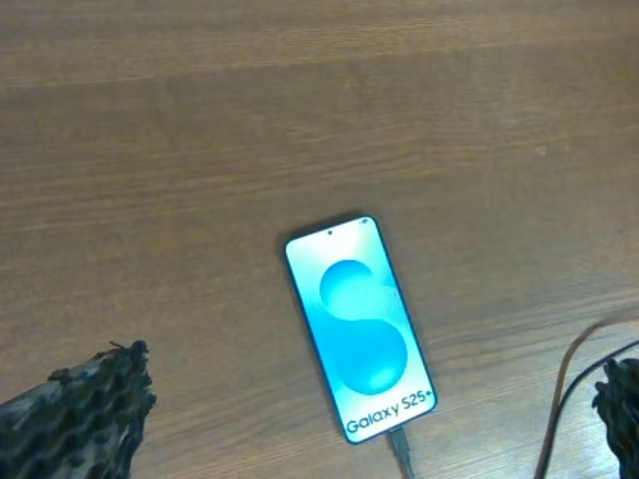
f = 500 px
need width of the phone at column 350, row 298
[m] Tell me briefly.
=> Measured across, the phone at column 350, row 298 comes to 0.075 meters.
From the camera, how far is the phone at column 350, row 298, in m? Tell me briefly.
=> The phone at column 350, row 298 appears at a camera distance of 0.372 meters.
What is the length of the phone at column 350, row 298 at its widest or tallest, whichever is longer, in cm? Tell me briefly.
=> Tip to tip, the phone at column 350, row 298 measures about 15.7 centimeters.
